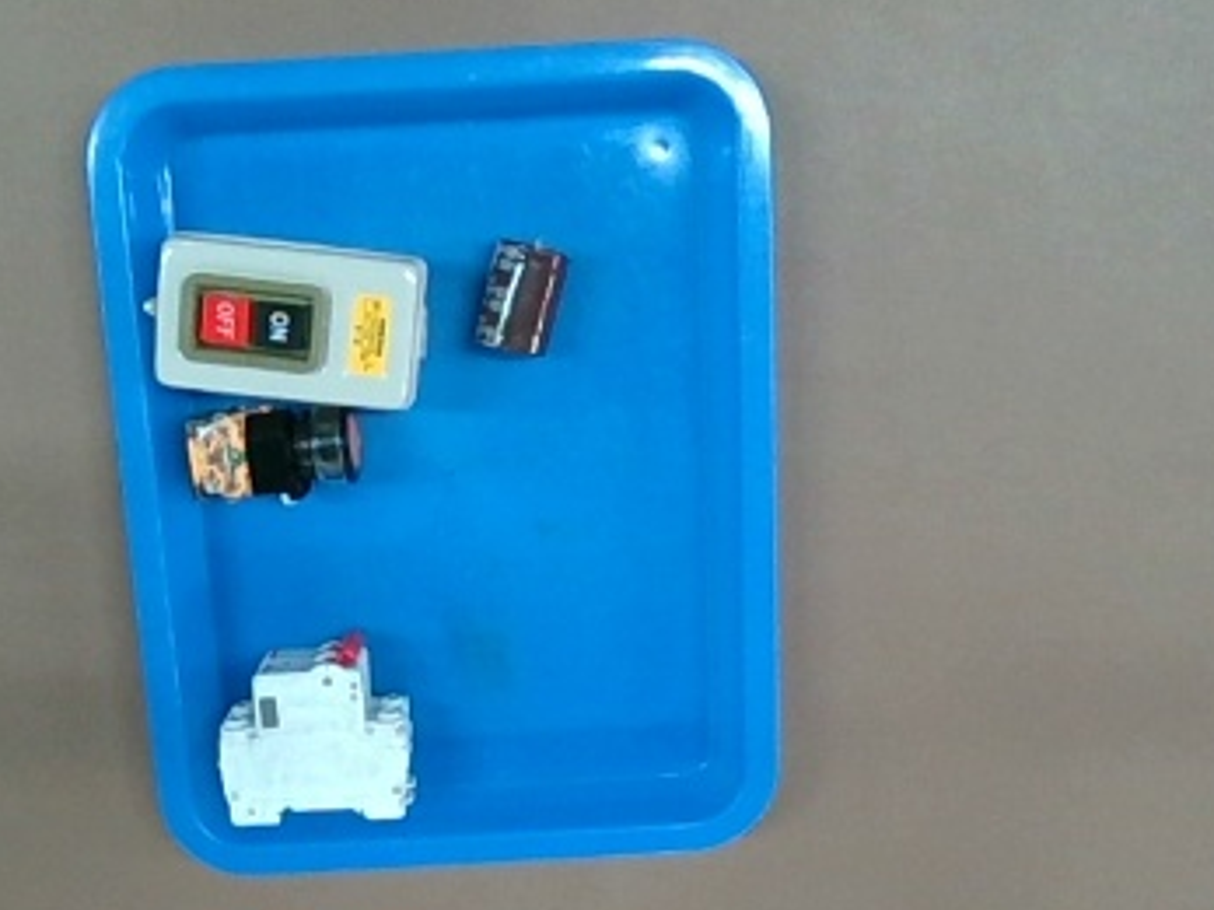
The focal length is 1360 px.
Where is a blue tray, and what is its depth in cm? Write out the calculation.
Position in the image: (547, 554)
Opposite edges: (423, 53), (468, 861)
Apparent size = sqrt((468 - 423)**2 + (861 - 53)**2) = 809 px
Real size ~ 32.9 cm
Depth = focal length * real size / apparent size = 1360 * 32.9 / 809 = 55.3 cm
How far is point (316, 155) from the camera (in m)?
0.544
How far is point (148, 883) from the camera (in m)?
0.616
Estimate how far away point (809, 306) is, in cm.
56.1
